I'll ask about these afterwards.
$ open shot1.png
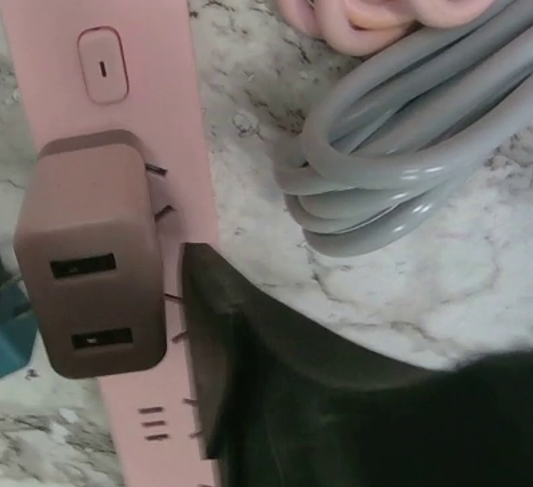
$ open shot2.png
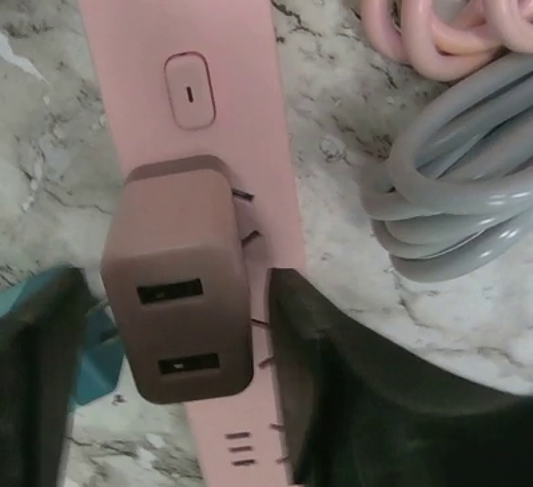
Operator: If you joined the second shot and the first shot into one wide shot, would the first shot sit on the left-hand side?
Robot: no
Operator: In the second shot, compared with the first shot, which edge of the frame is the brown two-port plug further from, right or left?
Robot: left
